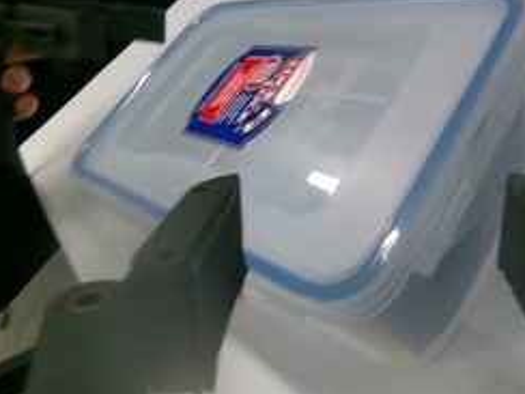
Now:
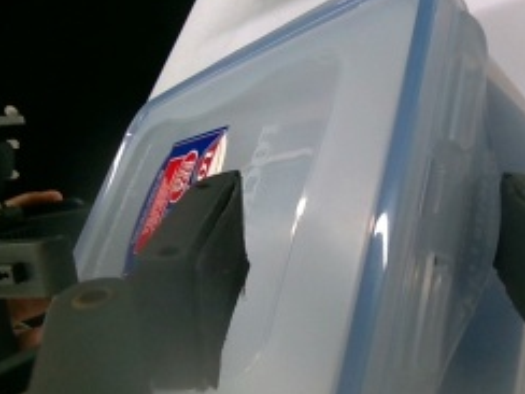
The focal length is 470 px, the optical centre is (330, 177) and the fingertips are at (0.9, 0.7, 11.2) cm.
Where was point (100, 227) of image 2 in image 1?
[153, 94]
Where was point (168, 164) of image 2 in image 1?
[246, 60]
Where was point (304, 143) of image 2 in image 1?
[379, 92]
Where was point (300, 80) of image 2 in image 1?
[389, 34]
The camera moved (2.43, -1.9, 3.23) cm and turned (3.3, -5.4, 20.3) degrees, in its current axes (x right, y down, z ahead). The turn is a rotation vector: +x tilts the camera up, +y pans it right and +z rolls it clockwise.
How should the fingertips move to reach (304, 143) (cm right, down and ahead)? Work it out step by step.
Same point in image 1: (379, 92)
Lens distortion: small
Corrected for the turn = (379, 92) rotated by (-3.3, 5.4, -20.3) degrees = (395, 99)
Disparity in x = 395 - 304 = 91 px
Pixels from centre = 395 - 330 = 65 px
Depth = (focal length × move right - pixels from centre × move ahead) / disparity = (470 × 2.43 - 65 × 3.23) / 91 = (1142.1 - 209.95) / 91 = 932.15 / 91 = 10.2 cm
Right of the camera = (x - centre x) × depth / focal length = (304 - 330) × 10.2 / 470 = -0.6 cm
Down from the camera = (y - centre y) × depth / focal length = (143 - 177) × 10.2 / 470 = -0.7 cm
Offset = (right, down, depth) - fingertips = (-0.6, -0.7, 10.2) - (0.9, 0.7, 11.2) = (-1.5, -1.4, -1.0) cm
Would closing now pinch that exact spot? maybe
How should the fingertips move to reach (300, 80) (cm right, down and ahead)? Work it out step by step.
Same point in image 1: (389, 34)
Lens distortion: small
Corrected for the turn = (389, 34) rotated by (-3.3, 5.4, -20.3) degrees = (384, 42)
Disparity in x = 384 - 300 = 84 px
Pixels from centre = 384 - 330 = 54 px
Depth = (focal length × move right - pixels from centre × move ahead) / disparity = (470 × 2.43 - 54 × 3.23) / 84 = (1142.1 - 174.42) / 84 = 967.68 / 84 = 11.5 cm
Right of the camera = (x - centre x) × depth / focal length = (300 - 330) × 11.5 / 470 = -0.7 cm
Down from the camera = (y - centre y) × depth / focal length = (80 - 177) × 11.5 / 470 = -2.4 cm
Offset = (right, down, depth) - fingertips = (-0.7, -2.4, 11.5) - (0.9, 0.7, 11.2) = (-1.6, -3.1, 0.3) cm
Would closing now pinch that exact spot? no
